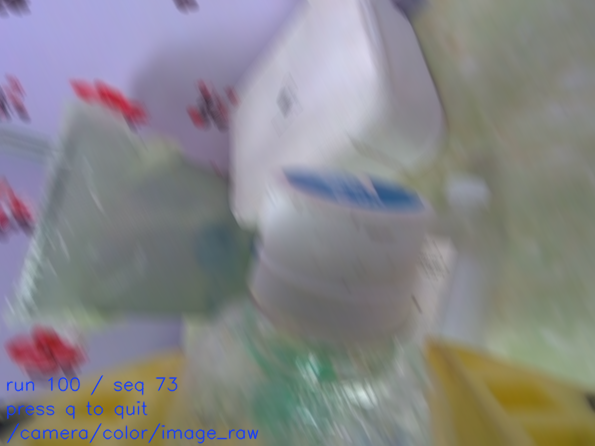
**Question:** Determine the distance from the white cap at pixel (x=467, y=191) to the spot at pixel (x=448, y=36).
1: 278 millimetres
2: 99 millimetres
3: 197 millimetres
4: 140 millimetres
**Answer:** 3: 197 millimetres

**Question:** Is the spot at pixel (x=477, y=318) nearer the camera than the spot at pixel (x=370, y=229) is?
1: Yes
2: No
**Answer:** 2: No

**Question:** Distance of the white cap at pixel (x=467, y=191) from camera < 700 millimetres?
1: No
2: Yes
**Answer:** 2: Yes

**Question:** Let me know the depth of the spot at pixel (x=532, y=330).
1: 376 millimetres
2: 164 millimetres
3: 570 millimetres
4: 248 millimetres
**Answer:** 4: 248 millimetres

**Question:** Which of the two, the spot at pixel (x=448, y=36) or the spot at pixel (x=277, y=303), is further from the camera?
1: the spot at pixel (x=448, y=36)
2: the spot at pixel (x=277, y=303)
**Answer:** 1: the spot at pixel (x=448, y=36)

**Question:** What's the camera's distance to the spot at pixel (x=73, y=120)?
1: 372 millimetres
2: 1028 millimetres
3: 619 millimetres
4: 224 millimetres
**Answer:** 1: 372 millimetres

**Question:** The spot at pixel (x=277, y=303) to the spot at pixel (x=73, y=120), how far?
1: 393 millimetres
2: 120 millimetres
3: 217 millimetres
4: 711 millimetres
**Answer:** 1: 393 millimetres

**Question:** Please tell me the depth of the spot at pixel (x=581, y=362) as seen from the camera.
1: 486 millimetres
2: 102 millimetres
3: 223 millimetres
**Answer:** 3: 223 millimetres

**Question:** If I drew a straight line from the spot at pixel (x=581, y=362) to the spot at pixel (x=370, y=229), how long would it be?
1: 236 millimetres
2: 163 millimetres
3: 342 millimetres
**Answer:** 1: 236 millimetres

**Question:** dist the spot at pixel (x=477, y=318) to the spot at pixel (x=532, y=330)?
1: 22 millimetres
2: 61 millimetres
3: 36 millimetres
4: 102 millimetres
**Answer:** 3: 36 millimetres

